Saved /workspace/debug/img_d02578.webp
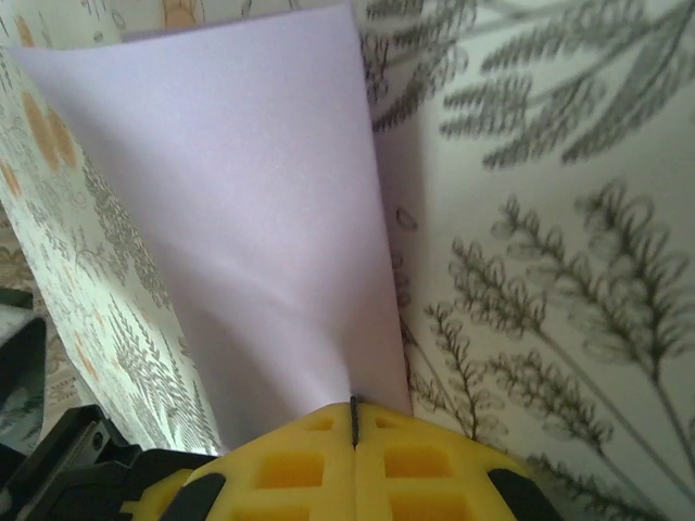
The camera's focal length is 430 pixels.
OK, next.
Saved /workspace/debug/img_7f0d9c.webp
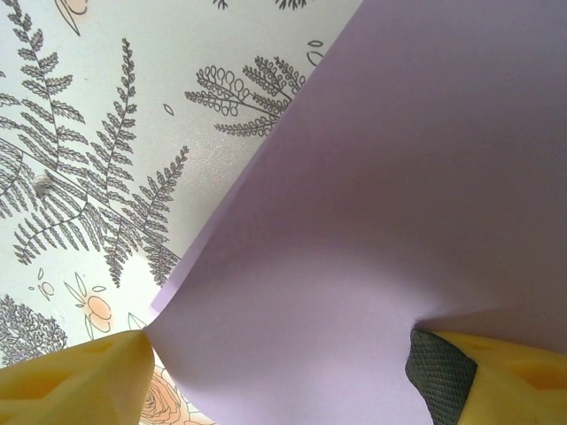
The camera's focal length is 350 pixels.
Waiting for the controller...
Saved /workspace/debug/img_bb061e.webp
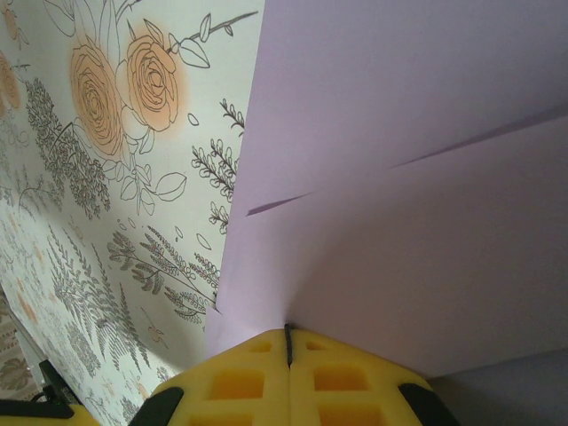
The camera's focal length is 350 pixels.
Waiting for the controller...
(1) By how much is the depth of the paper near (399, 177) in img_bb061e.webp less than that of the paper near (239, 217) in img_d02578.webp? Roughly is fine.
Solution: 30 millimetres
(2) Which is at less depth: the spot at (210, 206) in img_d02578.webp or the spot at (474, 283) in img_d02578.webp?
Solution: The spot at (474, 283) in img_d02578.webp
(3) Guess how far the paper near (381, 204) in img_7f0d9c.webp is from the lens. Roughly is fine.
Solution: 77 millimetres
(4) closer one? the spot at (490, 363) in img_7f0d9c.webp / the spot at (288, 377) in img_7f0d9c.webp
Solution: The spot at (490, 363) in img_7f0d9c.webp
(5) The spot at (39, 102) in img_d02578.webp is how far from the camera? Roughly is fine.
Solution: 200 millimetres
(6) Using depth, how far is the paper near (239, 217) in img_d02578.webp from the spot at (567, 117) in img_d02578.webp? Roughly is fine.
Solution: 65 millimetres
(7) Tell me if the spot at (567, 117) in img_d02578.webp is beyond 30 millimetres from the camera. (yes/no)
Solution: Yes
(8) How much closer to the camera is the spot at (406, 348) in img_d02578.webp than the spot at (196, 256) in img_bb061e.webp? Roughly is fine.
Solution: 37 millimetres
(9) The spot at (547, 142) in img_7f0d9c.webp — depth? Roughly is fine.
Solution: 63 millimetres
